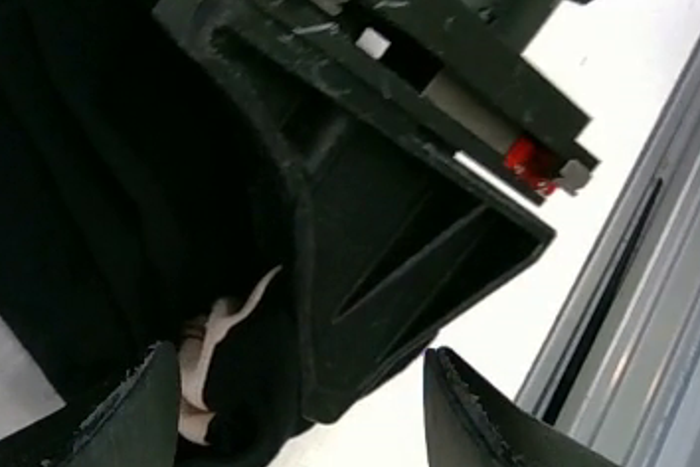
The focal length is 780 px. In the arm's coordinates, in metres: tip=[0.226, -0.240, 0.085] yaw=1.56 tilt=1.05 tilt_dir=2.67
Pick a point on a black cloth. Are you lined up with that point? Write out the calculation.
Black cloth: at (93, 183)
Spot straight below the gripper: (210, 344)
Gap right in the image ≈ -0.019 m
Gap up in the image ≈ 0.038 m
Image right, in the arm's axes = (cos(yaw), sin(yaw)) = (cos(1.56), sin(1.56)) = (0.011, 1.000)
Image up, in the arm's axes = (-sin(yaw), cos(yaw)) = (-1.000, 0.011)
Move = gap right × image right + gap up × image up = -0.019 × (0.011, 1.000) + 0.038 × (-1.000, 0.011) = (-0.038, -0.019) m
Target = tip + move = (0.226, -0.240) + (-0.038, -0.019) = (0.188, -0.259) m
Length of the move = √((-0.038)² + (-0.019)²) = 0.042 m
Lined up (within 0.02 m)? 0.042 ≥ 0.02, so no
